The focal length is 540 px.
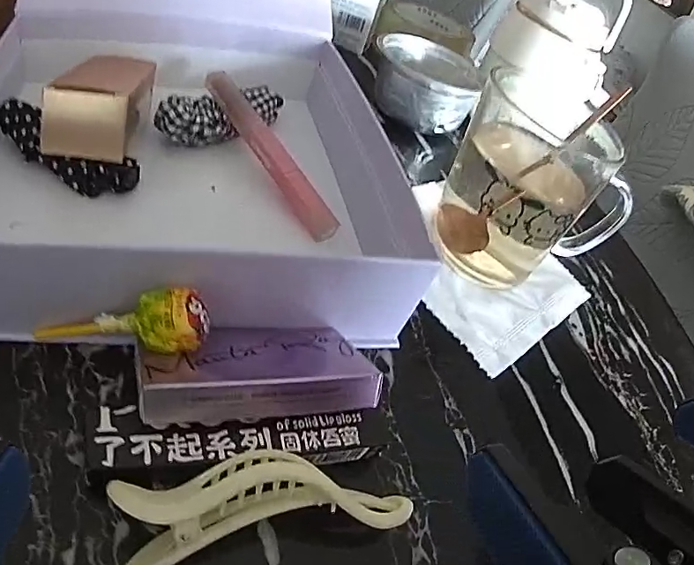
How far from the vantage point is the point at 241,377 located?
7.27 inches

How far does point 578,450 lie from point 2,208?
32.7cm

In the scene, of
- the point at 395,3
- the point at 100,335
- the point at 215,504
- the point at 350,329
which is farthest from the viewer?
the point at 395,3

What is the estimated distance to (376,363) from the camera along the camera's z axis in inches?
10.09

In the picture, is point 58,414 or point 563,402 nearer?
point 58,414

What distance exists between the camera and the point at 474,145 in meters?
0.276

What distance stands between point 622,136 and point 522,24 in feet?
0.962

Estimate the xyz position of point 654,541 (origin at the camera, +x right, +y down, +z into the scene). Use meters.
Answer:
(0.085, 0.066, 0.114)

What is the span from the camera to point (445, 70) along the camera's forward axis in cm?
44.5

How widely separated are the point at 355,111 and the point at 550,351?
183mm

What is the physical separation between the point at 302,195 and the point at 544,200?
0.128 meters

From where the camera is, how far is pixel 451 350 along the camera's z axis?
0.278m

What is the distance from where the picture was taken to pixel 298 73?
0.373 meters

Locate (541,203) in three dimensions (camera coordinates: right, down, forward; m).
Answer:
(0.101, -0.039, 0.262)

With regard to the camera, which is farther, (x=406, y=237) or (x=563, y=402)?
(x=563, y=402)

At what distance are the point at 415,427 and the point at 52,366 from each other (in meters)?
0.161

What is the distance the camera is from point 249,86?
371 millimetres

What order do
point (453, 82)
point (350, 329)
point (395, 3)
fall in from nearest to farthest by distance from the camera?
1. point (350, 329)
2. point (453, 82)
3. point (395, 3)

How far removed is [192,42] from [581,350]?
1.059 feet

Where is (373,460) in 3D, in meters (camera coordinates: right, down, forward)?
(0.013, 0.074, 0.221)

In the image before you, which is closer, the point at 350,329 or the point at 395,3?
the point at 350,329

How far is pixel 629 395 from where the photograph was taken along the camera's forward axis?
304 millimetres

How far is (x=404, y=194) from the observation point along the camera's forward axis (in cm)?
26.2
